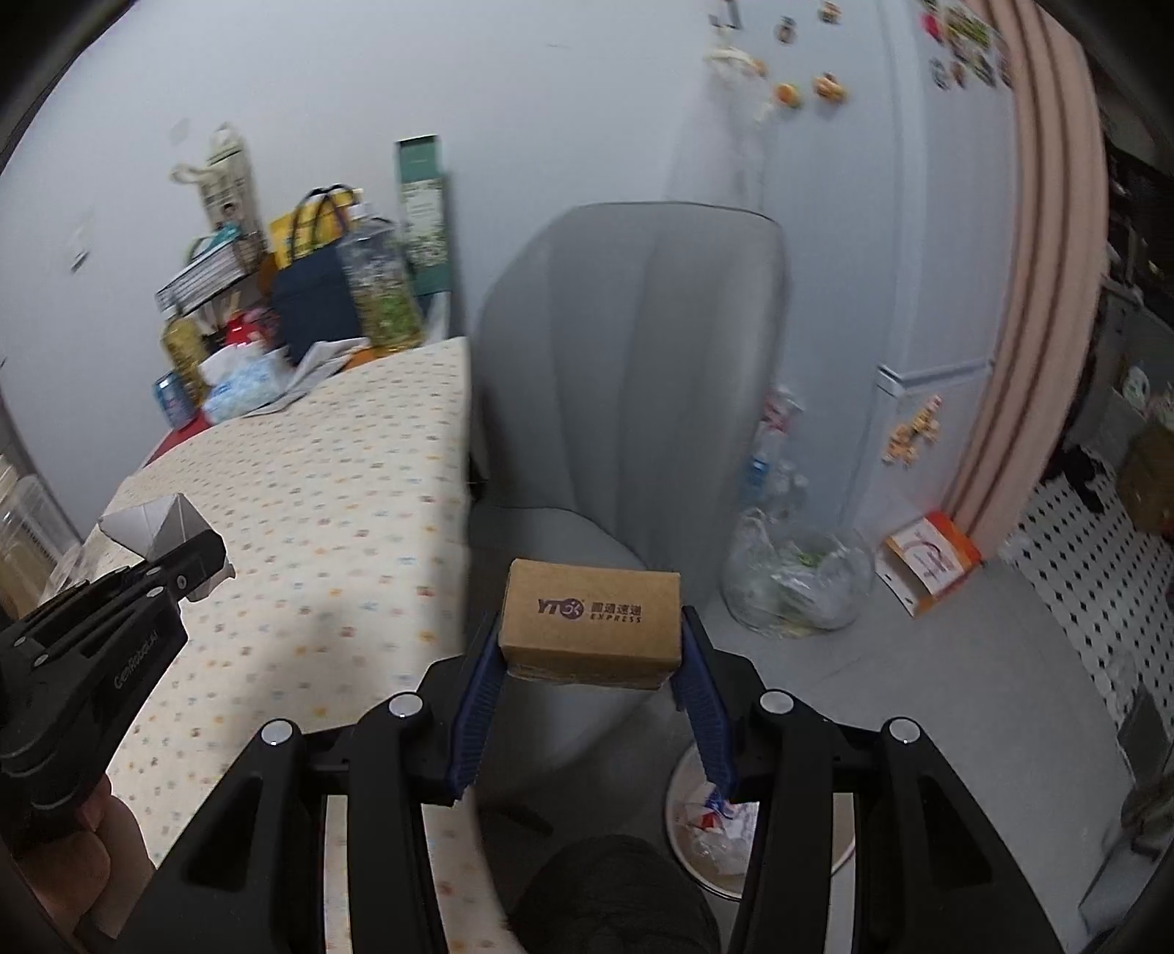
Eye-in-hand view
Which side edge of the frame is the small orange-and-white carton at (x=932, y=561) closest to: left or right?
Right.
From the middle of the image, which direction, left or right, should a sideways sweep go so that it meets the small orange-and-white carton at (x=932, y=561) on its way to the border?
Right.
